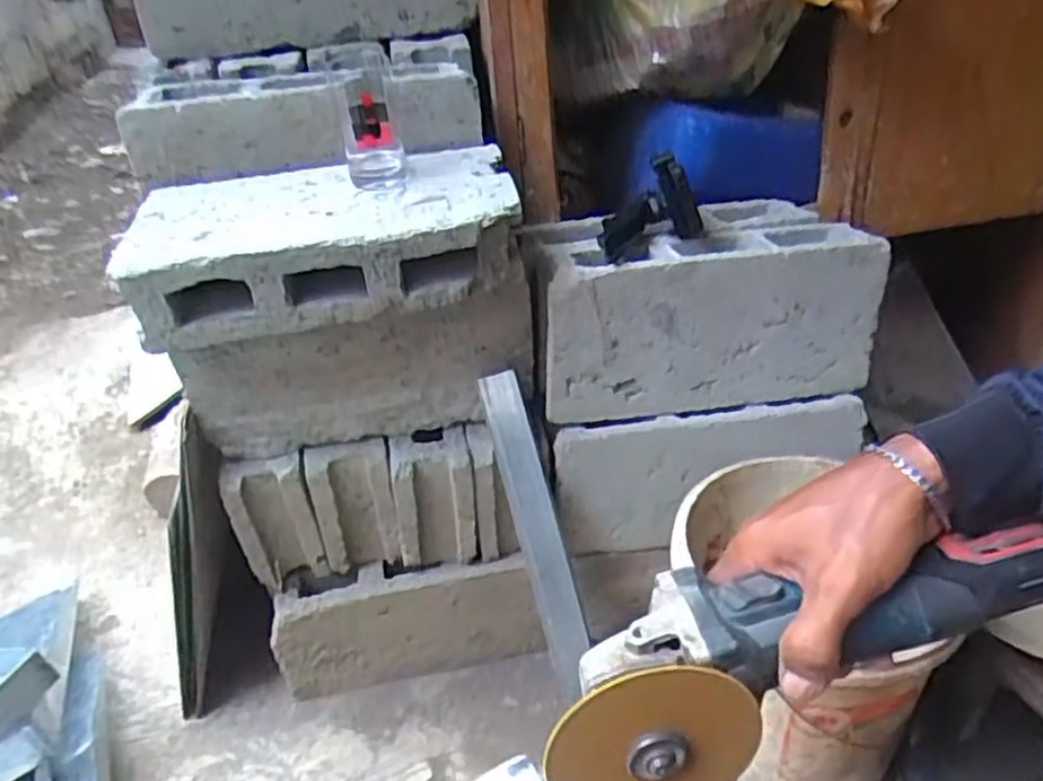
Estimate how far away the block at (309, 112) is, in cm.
90.2
